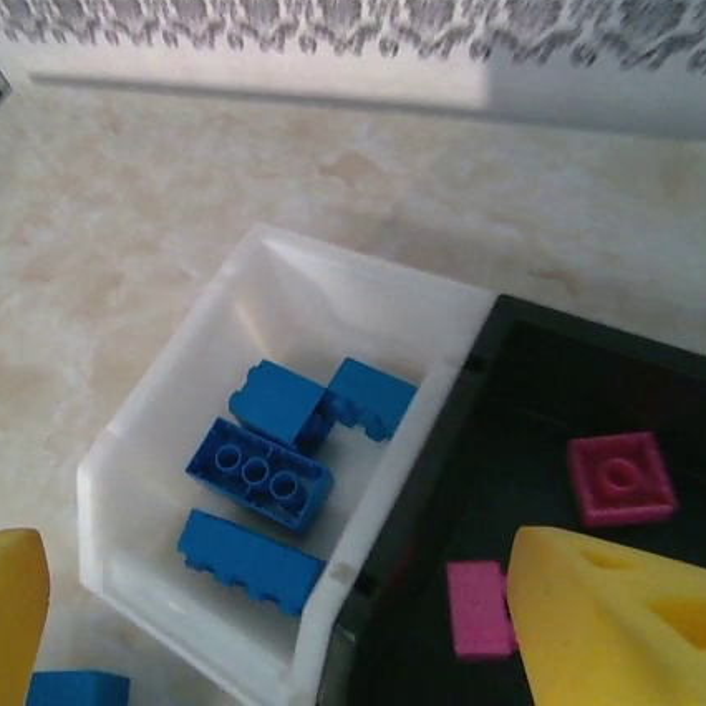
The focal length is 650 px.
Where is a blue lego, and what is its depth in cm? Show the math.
Pixel: (280, 574)
Edges: (238, 584), (259, 533)
Size in the image = sqrt((259 - 238)**2 + (584 - 533)**2) = 55 px
Real size ~ 2.2 cm
Distance from the camera = focal length * real size / size in the image = 650 * 2.2 / 55 = 26.0 cm
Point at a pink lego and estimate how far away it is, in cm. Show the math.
Pixel: (623, 486)
Edges: (574, 484), (666, 475)
Size in the image = sqrt((666 - 574)**2 + (484 - 475)**2) = 92 px
Real size ~ 3.4 cm
Distance from the camera = focal length * real size / size in the image = 650 * 3.4 / 92 = 24.0 cm
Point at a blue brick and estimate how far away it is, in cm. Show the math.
Pixel: (277, 403)
Edges: (243, 386), (329, 429)
Size in the image = sqrt((329 - 243)**2 + (429 - 386)**2) = 96 px
Real size ~ 4.7 cm
Distance from the camera = focal length * real size / size in the image = 650 * 4.7 / 96 = 31.8 cm
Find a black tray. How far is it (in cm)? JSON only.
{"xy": [549, 378], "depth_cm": 27.0}
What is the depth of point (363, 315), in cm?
31.6
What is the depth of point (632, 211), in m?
0.356
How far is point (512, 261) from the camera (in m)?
0.360
